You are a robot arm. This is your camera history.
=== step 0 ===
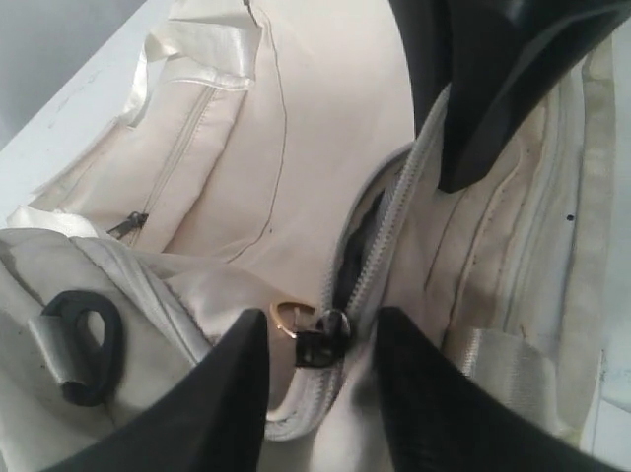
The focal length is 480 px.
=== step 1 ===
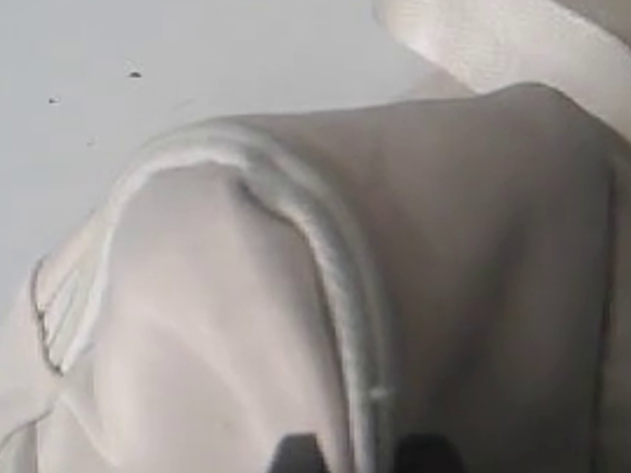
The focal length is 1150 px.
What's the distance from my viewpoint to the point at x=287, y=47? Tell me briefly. That's 41.9 cm.
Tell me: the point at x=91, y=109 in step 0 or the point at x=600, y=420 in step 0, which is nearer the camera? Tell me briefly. The point at x=600, y=420 in step 0 sits closer.
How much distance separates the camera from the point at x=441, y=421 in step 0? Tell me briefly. Depth: 8.1 cm.
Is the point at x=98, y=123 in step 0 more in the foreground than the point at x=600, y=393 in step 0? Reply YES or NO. NO
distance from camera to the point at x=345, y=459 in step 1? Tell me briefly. Estimated at 10.8 cm.
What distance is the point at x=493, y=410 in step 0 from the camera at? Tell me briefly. Depth: 7.4 cm.
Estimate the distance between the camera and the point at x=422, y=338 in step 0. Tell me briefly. That's 10.0 cm.
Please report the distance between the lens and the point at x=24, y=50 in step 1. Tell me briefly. Close to 46.4 cm.
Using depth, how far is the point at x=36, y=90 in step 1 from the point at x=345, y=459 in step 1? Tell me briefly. approx 36.5 cm
